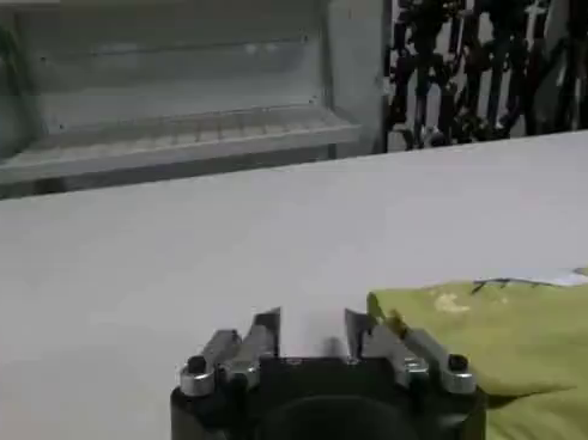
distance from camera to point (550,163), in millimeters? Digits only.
512
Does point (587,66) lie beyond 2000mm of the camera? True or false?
false
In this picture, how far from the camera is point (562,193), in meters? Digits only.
0.424
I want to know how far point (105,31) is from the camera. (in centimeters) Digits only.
114.2
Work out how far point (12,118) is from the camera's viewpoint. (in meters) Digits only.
1.122
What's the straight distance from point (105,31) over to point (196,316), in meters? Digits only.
1.167
